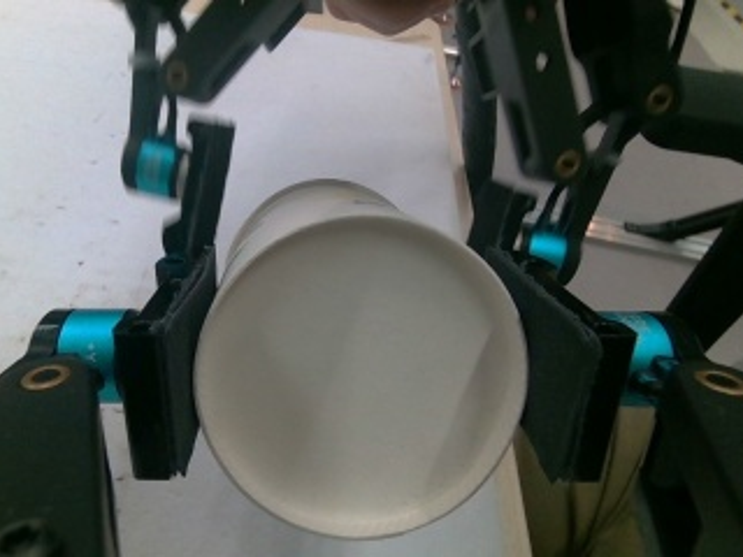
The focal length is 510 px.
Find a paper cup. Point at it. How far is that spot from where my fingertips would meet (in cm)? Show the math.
Where the fingertips would meet: at (347, 311), depth ≈ 11.4 cm
Paper cup: at (361, 363), depth ≈ 8.2 cm
Ahead = object depth − fingertip depth = 8.2 − 11.4 = -3.2 cm
Right of the fingertips ≈ 0.0 cm
Down from the fingertips ≈ 0.6 cm
Straight-line distance = √(ahead² + right² + down²) = √((-3.2)² + 0.0² + 0.6²) = 3.3 cm
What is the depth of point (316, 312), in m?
0.081
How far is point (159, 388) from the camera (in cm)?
7.7
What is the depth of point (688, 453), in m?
0.061
